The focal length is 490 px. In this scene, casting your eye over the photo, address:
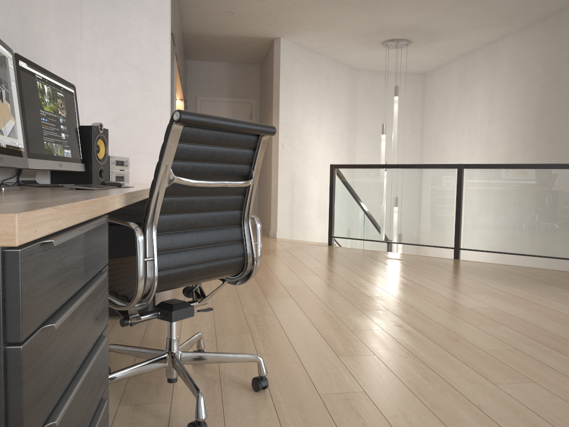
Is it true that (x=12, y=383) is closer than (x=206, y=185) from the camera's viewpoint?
Yes

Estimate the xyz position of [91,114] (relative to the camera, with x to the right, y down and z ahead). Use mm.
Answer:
(-1352, -697, 3461)

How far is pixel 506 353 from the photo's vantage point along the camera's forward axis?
233cm

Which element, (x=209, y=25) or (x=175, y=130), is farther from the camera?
(x=209, y=25)

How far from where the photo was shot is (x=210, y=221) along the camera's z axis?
1.71 m

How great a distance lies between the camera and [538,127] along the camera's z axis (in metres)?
5.73

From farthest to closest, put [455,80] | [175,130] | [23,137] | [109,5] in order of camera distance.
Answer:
[455,80] → [109,5] → [23,137] → [175,130]

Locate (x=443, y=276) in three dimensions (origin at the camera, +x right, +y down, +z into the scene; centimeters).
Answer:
(137, 54, 425)

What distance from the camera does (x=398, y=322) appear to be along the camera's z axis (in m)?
2.81

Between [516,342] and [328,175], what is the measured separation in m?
5.49

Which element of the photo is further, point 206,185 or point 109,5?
point 109,5

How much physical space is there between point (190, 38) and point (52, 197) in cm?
612

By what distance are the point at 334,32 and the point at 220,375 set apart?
5327mm

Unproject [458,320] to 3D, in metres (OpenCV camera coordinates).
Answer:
(1.01, 0.62, 2.88)

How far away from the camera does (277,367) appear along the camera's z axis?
2100 mm

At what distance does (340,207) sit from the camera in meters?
6.00

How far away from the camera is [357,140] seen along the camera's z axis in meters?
8.53

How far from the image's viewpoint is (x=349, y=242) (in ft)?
21.3

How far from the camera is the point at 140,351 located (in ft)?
6.06

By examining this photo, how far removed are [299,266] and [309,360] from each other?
94.9 inches

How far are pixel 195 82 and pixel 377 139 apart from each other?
323 centimetres

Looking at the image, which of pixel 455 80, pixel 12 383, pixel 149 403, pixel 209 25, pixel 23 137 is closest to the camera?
pixel 12 383

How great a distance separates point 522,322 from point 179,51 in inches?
161
